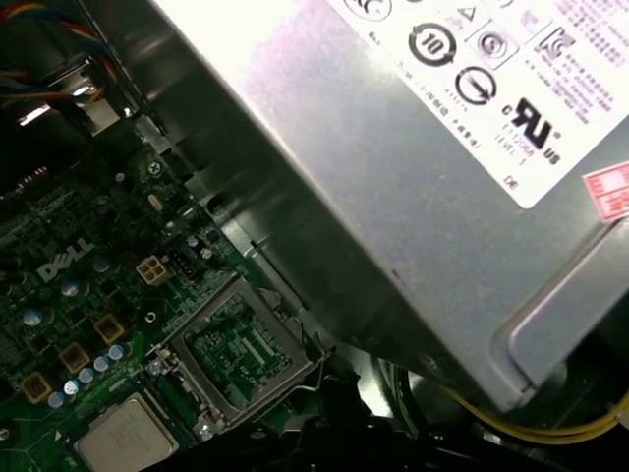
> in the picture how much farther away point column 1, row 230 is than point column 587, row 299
13.1 centimetres
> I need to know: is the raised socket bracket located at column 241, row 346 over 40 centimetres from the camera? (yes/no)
No
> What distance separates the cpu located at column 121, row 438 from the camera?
16.3 centimetres
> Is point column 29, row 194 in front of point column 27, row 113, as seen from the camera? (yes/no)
No
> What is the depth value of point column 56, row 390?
16.3 centimetres
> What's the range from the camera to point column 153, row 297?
18.1 centimetres
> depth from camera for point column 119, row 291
17.9 centimetres
